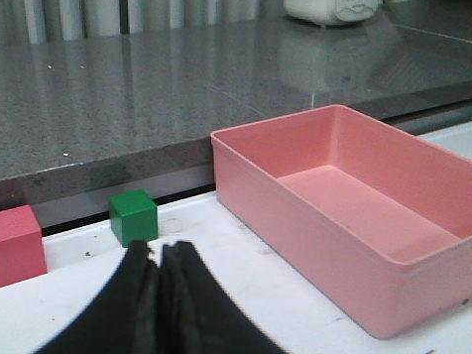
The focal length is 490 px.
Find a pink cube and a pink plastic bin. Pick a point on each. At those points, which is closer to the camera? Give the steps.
Pink cube: pixel (10, 232), depth ≈ 53.3 cm
Pink plastic bin: pixel (369, 207), depth ≈ 68.1 cm
Comparison: 53.3 < 68.1
Closer: pink cube
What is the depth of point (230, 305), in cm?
8.9
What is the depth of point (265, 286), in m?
0.536
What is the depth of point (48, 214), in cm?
61.4
